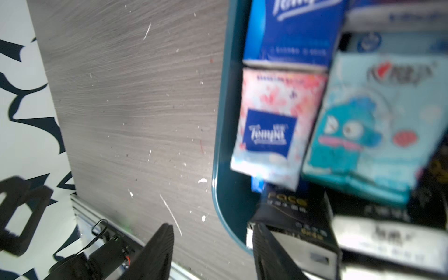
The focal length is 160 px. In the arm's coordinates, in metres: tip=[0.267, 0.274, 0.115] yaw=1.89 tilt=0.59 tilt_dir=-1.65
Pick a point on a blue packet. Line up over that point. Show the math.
Blue packet: at (291, 31)
Where the gripper would land: (265, 168)
Error right in the image ≈ 0.024 m
Error up in the image ≈ 0.107 m
Image right, in the arm's axes = (cos(yaw), sin(yaw)) = (cos(1.89), sin(1.89)) = (-0.314, 0.949)
Image up, in the arm's axes = (-sin(yaw), cos(yaw)) = (-0.949, -0.314)
Move = error right · image right + error up · image up = 0.024 · (-0.314, 0.949) + 0.107 · (-0.949, -0.314) = (-0.109, -0.011) m
New position = tip + move = (0.267, 0.274) + (-0.109, -0.011) = (0.158, 0.263) m
Length of the move = √((-0.109)² + (-0.011)²) = 0.110 m
Lined up to begin with (within 0.02 m)? 0.110 ≥ 0.02, so no
